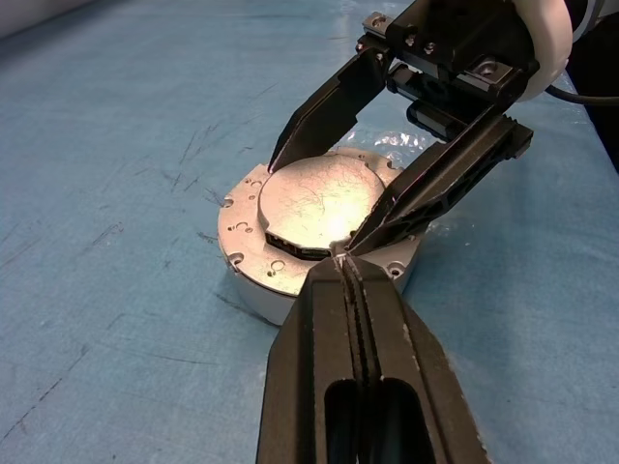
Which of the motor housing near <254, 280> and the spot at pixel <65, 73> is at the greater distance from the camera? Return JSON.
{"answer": "spot at pixel <65, 73>"}

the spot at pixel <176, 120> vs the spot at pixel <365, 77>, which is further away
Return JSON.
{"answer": "spot at pixel <176, 120>"}

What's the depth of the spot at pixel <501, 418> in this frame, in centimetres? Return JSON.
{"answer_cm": 13.6}

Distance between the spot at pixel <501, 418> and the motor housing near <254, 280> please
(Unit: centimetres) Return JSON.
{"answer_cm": 10.4}

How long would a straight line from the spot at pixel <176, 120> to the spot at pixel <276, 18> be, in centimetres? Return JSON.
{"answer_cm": 26.3}

